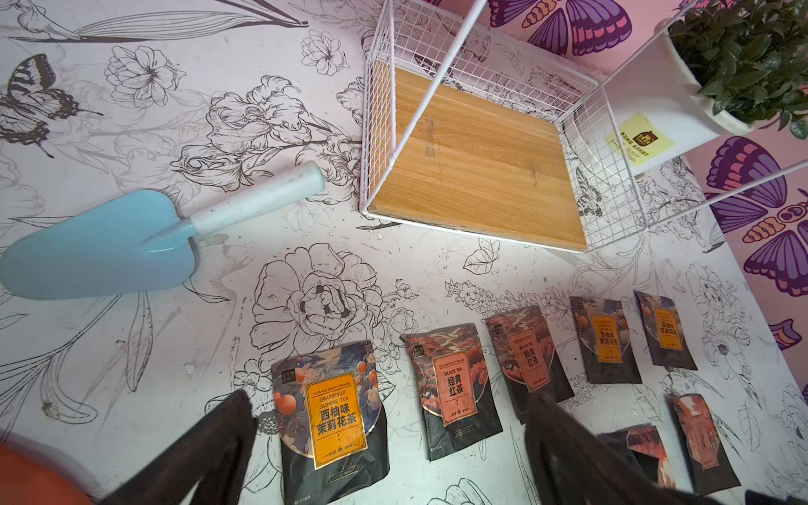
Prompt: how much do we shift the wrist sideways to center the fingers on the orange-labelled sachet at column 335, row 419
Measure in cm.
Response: Left: 3.9 cm

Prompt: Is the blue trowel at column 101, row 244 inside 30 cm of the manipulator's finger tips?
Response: Yes

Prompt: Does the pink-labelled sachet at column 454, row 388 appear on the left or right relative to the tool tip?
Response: Right

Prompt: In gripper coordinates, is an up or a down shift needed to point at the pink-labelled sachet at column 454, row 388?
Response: Down

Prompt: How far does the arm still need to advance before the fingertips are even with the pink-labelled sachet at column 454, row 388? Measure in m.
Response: Around 0.104 m

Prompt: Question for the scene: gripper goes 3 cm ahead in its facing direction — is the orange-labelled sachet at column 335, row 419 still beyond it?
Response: Yes

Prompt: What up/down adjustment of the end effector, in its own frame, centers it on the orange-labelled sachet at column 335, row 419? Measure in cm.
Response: Down: 10.6 cm

